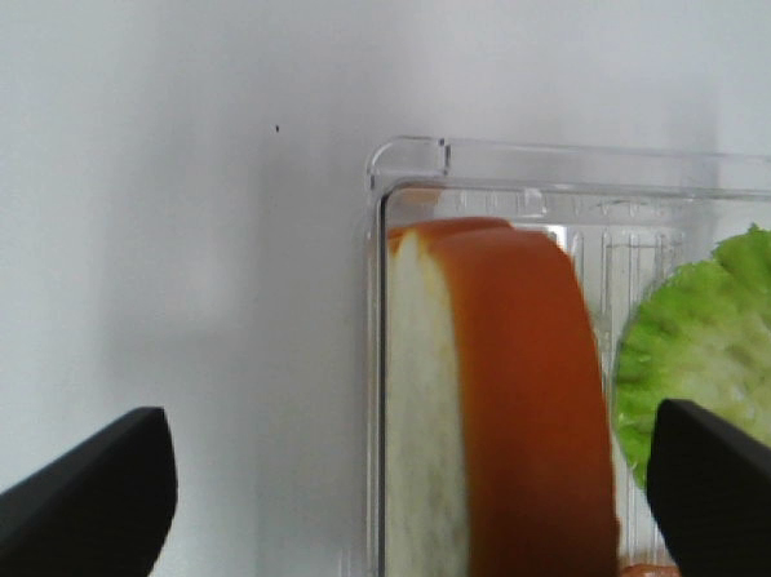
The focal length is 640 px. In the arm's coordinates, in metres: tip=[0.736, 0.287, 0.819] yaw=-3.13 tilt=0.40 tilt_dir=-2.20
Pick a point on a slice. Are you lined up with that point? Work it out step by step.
Slice: at (500, 523)
Going straight down, the gripper lands at: (410, 449)
Offset right in the image ≈ 0.000 m
Offset up in the image ≈ 0.004 m
Image right, in the arm's axes = (cos(yaw), sin(yaw)) = (cos(-3.13), sin(-3.13)) = (-1.000, -0.012)
Image up, in the arm's axes = (-sin(yaw), cos(yaw)) = (0.012, -1.000)
Move = offset right * image right + offset up * image up = 0.000 * (-1.000, -0.012) + 0.004 * (0.012, -1.000) = (0.000, -0.004) m
Goal = tip + move = (0.736, 0.287) + (0.000, -0.004) = (0.736, 0.283) m
Distance to move = sqrt(0.000^2 + (-0.004)^2) = 0.004 m
Lined up (within 0.02 m)? 0.004 < 0.02, so yes
